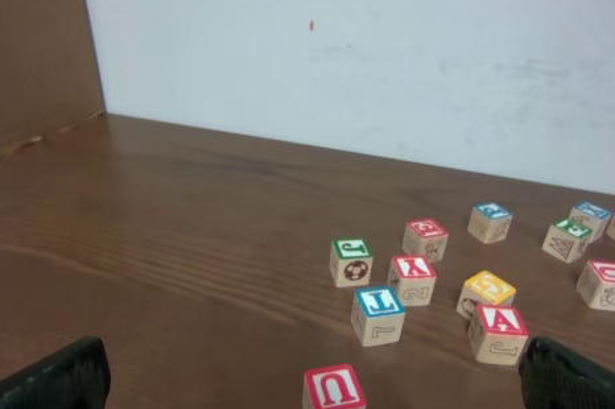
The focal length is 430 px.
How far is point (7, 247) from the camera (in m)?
0.392
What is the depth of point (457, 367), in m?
0.304
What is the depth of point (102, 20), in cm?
65.0
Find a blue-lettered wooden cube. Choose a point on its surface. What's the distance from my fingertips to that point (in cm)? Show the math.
Where the fingertips would meet: pixel (307, 362), depth: about 9.5 cm
Blue-lettered wooden cube: pixel (378, 314), depth: about 30.3 cm
Ahead = object depth - fingertip depth = 30.3 - 9.5 = 20.8 cm
Right of the fingertips: about 4.8 cm
Down from the fingertips: about 4.0 cm
Straight-line distance = sqrt(ahead^2 + right^2 + down^2) = sqrt(20.8^2 + 4.8^2 + 4.0^2) = 21.7 cm
